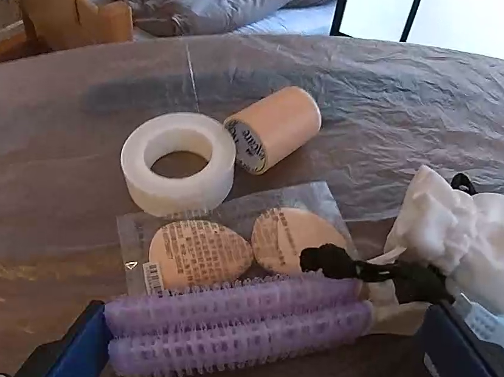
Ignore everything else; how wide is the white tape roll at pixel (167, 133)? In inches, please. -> 2.0
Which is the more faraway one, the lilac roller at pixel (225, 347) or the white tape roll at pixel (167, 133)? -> white tape roll
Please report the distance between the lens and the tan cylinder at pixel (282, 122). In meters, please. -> 0.166
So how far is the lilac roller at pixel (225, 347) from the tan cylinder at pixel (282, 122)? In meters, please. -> 0.101
